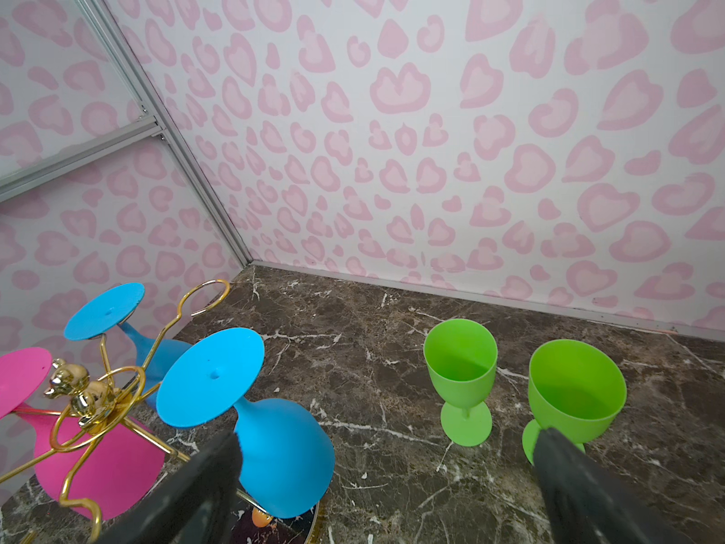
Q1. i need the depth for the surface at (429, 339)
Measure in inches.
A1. about 14.4in

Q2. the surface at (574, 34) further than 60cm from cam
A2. no

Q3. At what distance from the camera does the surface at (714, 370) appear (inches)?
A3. about 15.4in

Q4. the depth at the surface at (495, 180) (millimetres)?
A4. about 478mm

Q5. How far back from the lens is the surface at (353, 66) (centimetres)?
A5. about 48.7cm

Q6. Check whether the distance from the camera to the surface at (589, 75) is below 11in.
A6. no

